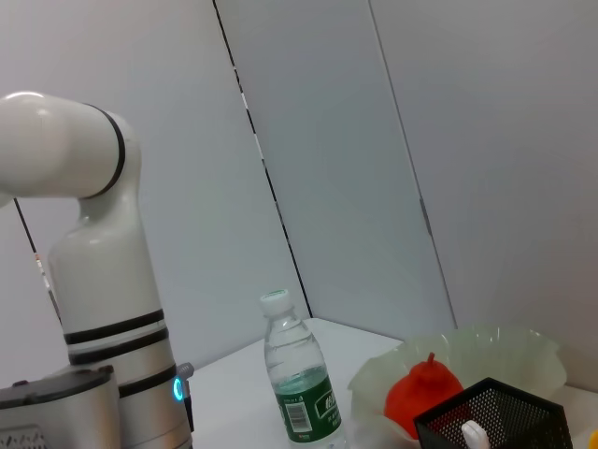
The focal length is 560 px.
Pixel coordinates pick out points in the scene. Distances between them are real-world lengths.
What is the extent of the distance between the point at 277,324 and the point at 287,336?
0.02 metres

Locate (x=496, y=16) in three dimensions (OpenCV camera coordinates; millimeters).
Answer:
(174, -191, 521)

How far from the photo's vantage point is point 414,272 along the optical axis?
756mm

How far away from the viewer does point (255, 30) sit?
0.91 m

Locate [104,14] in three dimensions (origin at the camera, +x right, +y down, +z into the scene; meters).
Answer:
(-0.321, -0.338, 0.915)

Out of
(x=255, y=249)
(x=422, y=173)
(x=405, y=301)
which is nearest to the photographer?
(x=422, y=173)

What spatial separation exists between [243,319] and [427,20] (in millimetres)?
623

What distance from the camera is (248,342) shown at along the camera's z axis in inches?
40.45

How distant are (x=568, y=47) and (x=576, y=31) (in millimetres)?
14

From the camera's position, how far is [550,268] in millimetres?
563

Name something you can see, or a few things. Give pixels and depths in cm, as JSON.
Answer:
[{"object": "pen holder", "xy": [491, 422], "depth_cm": 42.5}]

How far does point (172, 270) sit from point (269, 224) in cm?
19.5

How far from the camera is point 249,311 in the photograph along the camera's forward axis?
1028mm

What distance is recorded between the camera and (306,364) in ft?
1.89

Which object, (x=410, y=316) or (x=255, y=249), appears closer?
(x=410, y=316)

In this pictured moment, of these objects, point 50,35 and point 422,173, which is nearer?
point 422,173

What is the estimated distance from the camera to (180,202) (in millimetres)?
967

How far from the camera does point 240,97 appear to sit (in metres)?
1.02
